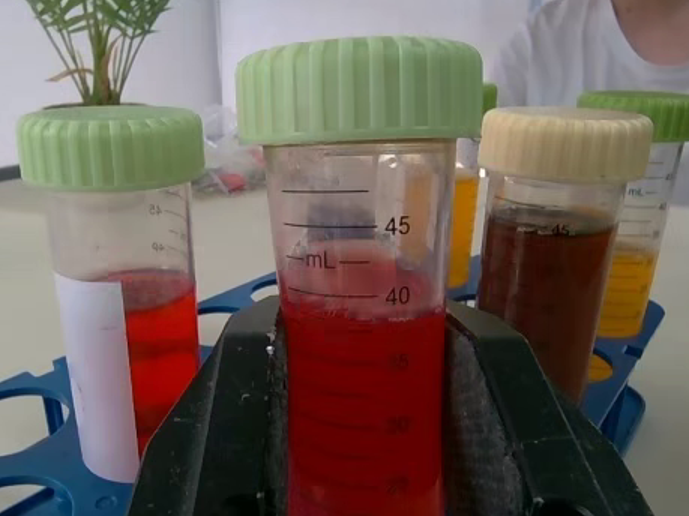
how wide would u say the green cap near (352, 89) is
[mm] Answer: 11 mm
Okay, and how long is the green cap near (352, 89) in mm? Answer: 31 mm
Distance of the green cap near (352, 89) from the lens in mm? Answer: 68 mm
